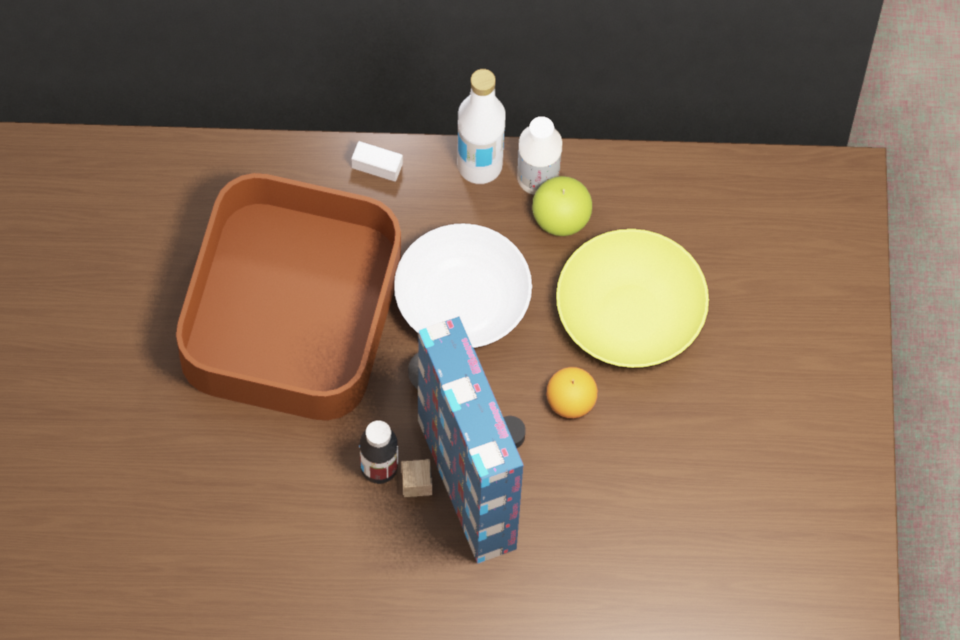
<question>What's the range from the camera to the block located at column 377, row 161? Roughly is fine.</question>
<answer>15 ft.</answer>
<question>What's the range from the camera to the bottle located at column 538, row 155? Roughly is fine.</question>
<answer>14 ft.</answer>
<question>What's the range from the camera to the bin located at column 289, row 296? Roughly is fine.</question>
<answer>15 ft.</answer>
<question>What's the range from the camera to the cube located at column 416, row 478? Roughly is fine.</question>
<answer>14 ft.</answer>
